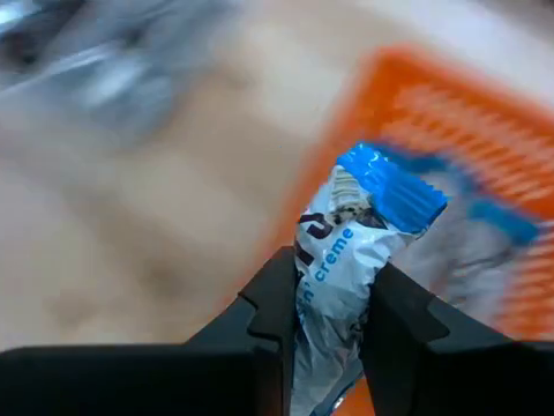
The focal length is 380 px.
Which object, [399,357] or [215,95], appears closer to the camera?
[399,357]

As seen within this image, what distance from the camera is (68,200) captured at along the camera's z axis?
0.674 ft

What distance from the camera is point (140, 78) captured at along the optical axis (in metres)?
0.188

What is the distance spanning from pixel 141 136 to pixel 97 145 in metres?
0.026

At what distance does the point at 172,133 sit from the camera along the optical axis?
206mm

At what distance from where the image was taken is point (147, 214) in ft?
0.653

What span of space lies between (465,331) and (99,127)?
0.675ft

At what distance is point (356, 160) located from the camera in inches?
3.79

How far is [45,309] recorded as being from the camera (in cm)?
19.6

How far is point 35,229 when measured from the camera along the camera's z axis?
205mm

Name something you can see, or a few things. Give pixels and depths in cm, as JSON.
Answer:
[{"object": "blue-and-white candy bar", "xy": [360, 208], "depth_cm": 9.1}]

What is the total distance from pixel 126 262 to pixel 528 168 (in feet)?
0.631

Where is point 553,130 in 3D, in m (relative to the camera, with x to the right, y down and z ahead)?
(0.100, -0.028, 0.129)

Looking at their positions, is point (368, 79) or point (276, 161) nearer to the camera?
point (368, 79)

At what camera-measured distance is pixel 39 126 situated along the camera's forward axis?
21.6 cm

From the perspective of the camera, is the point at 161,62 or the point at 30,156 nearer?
the point at 161,62

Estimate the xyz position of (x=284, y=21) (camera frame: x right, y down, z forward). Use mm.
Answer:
(5, -105, 210)

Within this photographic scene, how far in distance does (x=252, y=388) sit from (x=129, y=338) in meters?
0.175
